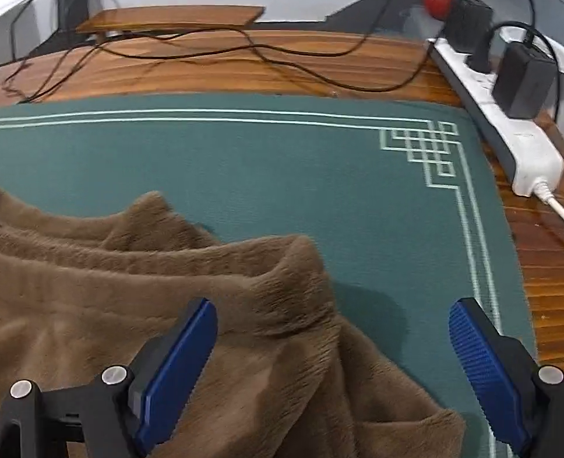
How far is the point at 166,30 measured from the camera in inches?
53.29

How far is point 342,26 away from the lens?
1.64 meters

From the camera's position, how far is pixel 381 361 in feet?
0.57

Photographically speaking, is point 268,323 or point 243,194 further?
point 243,194

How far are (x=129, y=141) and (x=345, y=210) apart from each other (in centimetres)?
22.0

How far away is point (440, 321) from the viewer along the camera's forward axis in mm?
208

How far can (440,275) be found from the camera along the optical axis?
0.23m

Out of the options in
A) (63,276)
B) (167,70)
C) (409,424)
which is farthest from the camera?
(167,70)

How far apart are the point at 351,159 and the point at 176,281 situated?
7.05 inches

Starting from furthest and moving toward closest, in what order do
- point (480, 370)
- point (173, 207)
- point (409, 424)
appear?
1. point (173, 207)
2. point (409, 424)
3. point (480, 370)

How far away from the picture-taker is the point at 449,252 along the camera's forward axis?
235 mm

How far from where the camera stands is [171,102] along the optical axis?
0.35 m

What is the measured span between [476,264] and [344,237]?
3.91 inches

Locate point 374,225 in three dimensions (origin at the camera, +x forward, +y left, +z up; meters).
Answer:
(0.254, -0.067, 0.002)

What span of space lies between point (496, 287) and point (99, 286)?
25.7 centimetres

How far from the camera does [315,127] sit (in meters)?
0.32

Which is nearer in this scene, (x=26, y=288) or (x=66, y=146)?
(x=26, y=288)

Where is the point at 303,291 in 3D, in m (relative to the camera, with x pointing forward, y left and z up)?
(0.169, -0.010, -0.030)

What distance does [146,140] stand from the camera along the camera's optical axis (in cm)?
32.2

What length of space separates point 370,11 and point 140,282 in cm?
186.9

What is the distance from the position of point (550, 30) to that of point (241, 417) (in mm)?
1581

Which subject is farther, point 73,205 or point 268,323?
point 73,205

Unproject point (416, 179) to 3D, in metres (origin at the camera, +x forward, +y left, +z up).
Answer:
(0.276, -0.110, 0.040)
